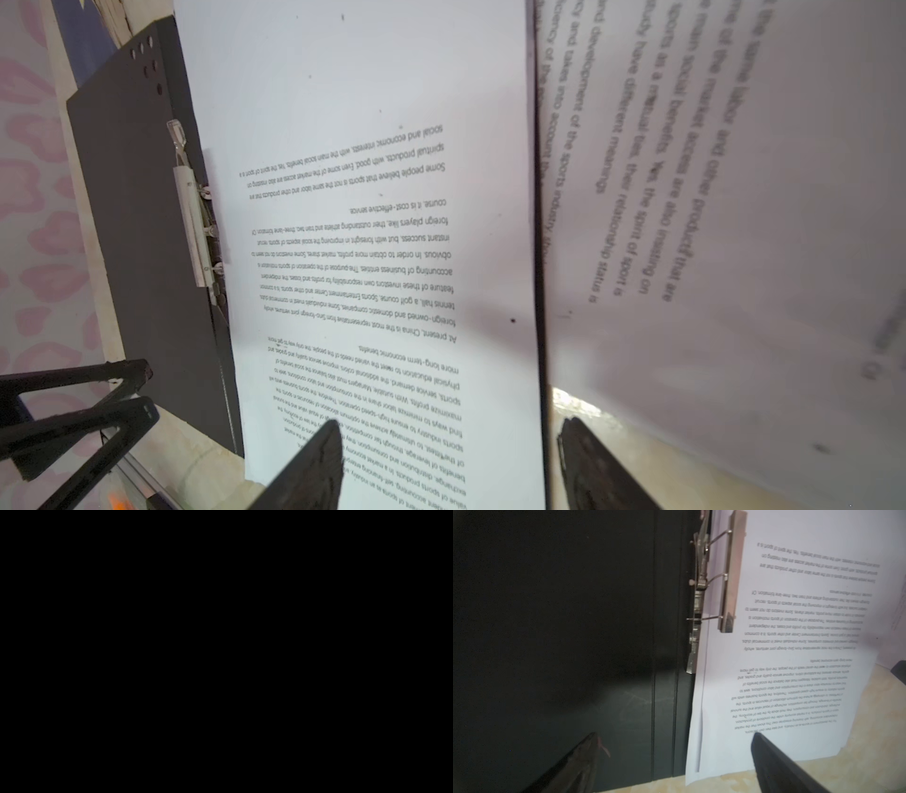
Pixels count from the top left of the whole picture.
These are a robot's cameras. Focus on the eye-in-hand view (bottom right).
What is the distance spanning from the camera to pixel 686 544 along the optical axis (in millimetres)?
110

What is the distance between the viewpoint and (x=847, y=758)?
0.746ft

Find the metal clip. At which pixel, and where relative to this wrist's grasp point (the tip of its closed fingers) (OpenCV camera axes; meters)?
(728, 573), offset (0.036, -0.097, 0.008)

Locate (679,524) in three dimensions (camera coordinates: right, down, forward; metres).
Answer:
(0.004, -0.079, 0.106)

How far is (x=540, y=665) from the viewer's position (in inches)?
4.08

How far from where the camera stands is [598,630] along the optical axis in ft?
0.353

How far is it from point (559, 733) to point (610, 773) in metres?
0.055

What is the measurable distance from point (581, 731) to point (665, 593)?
0.116m

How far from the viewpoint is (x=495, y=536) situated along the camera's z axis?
0.084 meters

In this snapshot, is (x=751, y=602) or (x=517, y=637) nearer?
(x=517, y=637)

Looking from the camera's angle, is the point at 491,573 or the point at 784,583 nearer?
the point at 491,573

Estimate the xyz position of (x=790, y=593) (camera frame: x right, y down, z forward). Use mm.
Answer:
(103, -48, 140)

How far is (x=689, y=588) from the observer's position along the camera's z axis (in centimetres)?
11.7

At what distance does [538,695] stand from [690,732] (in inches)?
4.80

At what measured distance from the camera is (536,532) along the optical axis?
8.8cm

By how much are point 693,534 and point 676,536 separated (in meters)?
0.012

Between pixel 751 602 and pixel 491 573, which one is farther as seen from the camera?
pixel 751 602

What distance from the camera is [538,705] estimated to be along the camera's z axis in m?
0.109
